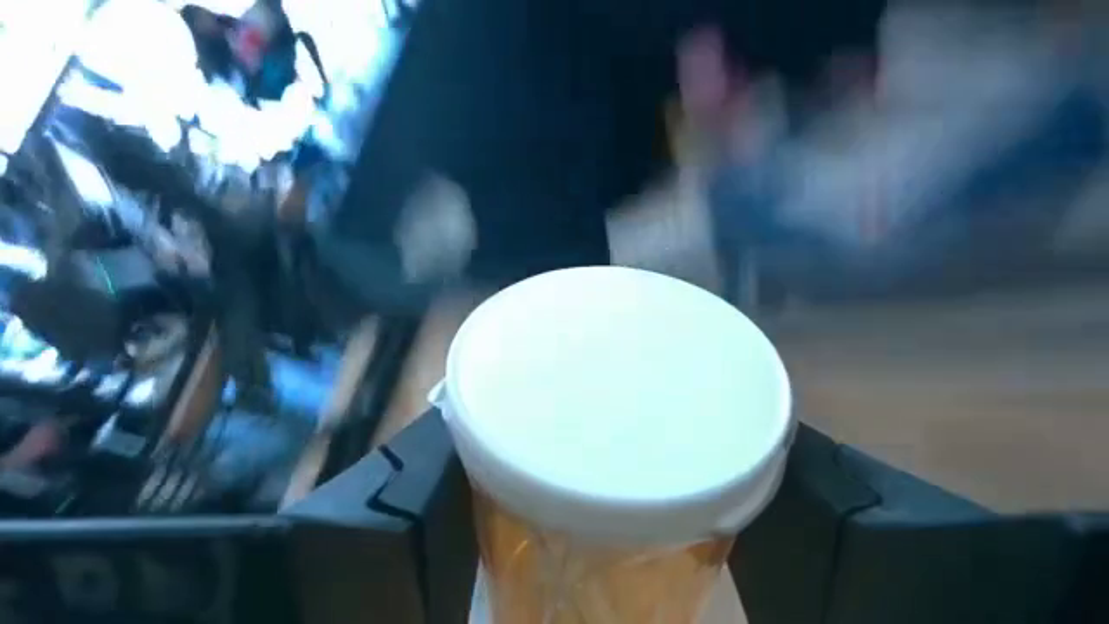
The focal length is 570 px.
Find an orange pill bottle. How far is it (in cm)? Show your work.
Location: (616, 435)
Edges: (456, 445), (791, 445)
Apparent size = 791 - 456 = 335 px
Physical size ~ 4.1 cm
Depth = focal length * physical size / apparent size = 570 * 4.1 / 335 = 7.0 cm
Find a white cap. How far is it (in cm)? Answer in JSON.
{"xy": [616, 390], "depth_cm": 7.4}
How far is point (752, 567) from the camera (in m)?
0.08
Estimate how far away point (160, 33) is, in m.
1.39
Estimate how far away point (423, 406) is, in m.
0.64
